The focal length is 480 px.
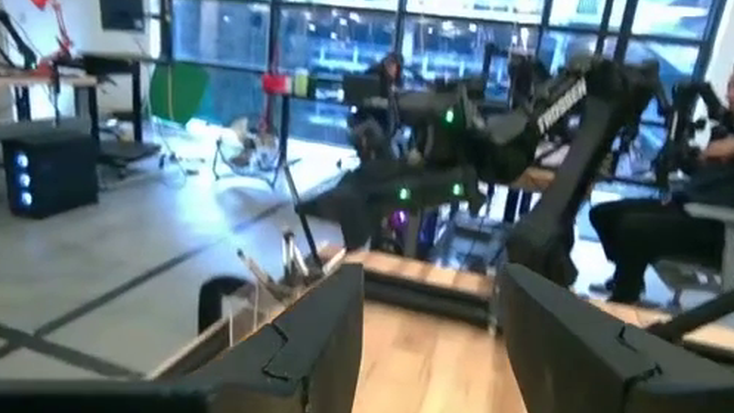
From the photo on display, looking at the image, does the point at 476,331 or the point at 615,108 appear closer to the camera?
the point at 615,108

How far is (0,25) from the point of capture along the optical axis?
3272mm

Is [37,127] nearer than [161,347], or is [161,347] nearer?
[161,347]

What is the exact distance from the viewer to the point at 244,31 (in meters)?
4.675

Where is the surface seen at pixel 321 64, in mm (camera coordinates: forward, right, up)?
(4585, -433, 1362)

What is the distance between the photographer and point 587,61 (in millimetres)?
598

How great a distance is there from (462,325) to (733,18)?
158.28 inches

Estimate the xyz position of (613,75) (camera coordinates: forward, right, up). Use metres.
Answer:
(0.595, 0.317, 0.168)

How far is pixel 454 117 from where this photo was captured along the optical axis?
0.495 m

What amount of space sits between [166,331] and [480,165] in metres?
1.896

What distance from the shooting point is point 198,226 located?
320.1cm

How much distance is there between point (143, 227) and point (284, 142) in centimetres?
172.0

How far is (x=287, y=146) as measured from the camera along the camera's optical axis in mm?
4587

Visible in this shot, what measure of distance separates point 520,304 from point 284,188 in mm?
4265

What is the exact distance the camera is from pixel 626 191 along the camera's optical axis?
2.123 meters

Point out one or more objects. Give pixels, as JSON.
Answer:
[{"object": "person", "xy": [721, 176]}]

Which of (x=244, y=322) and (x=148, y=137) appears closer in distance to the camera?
(x=244, y=322)

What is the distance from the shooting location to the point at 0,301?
7.049 ft
